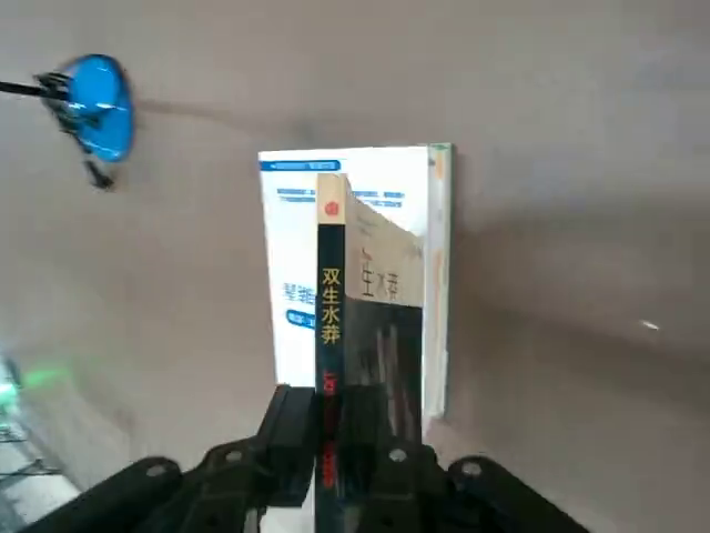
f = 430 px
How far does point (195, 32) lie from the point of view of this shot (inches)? Point (195, 32) sits about 18.5 in away.
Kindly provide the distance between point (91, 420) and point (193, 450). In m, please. That's roughly 0.367 m.
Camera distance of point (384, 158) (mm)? About 322 mm.
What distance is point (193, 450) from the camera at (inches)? Roughly 26.6 in from the viewpoint.
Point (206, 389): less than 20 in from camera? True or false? false
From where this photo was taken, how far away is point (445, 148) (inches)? I'd estimate 13.0 in.
